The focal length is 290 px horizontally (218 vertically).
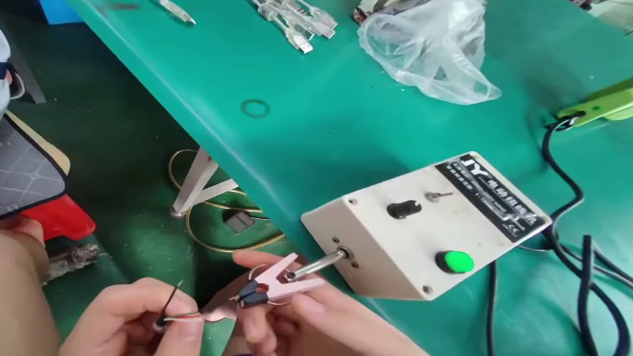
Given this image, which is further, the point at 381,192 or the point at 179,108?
the point at 179,108

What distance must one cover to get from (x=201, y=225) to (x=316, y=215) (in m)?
0.912

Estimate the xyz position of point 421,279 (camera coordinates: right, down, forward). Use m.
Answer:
(0.058, 0.079, 0.197)

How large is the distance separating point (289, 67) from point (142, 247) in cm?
84.5

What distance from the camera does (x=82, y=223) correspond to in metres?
0.733

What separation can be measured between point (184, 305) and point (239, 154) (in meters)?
0.165

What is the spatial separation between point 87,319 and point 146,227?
0.875m

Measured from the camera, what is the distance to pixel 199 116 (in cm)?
26.0

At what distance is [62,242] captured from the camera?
2.155 feet

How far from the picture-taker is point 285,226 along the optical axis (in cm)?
24.3

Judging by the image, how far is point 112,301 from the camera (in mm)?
125

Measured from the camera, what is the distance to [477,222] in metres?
0.252

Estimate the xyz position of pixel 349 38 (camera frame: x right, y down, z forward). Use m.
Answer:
(0.040, -0.262, 0.465)

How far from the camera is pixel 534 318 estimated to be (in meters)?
0.317

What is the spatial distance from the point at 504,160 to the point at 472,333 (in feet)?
0.953

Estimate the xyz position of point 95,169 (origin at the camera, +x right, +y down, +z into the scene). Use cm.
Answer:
(-81.1, -4.9, 92.1)

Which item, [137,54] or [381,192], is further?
[137,54]

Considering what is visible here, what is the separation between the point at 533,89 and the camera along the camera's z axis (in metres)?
0.641

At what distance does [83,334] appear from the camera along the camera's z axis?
11.9 centimetres

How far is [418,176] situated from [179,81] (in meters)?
0.242
